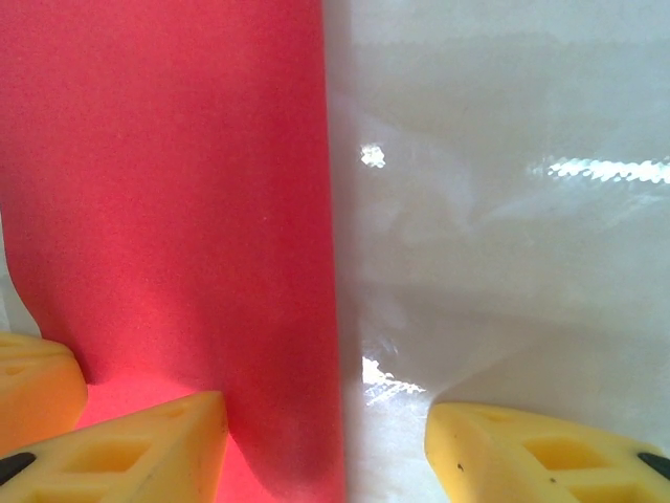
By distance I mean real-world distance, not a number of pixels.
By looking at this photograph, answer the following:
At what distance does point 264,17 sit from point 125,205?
44 millimetres

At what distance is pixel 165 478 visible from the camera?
63 mm

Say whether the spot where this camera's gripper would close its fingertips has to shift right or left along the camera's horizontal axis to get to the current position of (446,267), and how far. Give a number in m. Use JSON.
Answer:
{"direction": "right", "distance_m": 0.018}

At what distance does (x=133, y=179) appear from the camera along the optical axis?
0.255ft

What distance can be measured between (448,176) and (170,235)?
52 millimetres

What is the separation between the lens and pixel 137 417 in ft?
0.251

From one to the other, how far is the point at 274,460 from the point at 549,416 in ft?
0.186

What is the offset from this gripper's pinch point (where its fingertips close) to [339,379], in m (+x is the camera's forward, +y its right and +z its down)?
(-0.012, 0.000, -0.011)

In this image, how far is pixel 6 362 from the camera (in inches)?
3.52

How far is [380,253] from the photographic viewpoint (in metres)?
0.072

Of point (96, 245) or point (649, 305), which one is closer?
point (649, 305)

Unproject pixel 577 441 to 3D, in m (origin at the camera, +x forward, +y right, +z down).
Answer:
(0.068, 0.040, 0.031)

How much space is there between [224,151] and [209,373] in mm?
47

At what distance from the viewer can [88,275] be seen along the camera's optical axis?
8.8 cm

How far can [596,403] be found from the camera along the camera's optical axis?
72 millimetres

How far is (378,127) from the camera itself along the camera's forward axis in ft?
0.214

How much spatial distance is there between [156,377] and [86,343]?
19 millimetres

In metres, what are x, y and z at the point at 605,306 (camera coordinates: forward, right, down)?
(0.066, 0.044, 0.008)

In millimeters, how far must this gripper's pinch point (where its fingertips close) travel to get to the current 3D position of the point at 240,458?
25

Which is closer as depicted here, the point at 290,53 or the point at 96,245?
the point at 290,53

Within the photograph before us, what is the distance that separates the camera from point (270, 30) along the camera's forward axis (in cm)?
6.2

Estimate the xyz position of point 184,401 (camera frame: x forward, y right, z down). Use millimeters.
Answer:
(83, -31, 30)
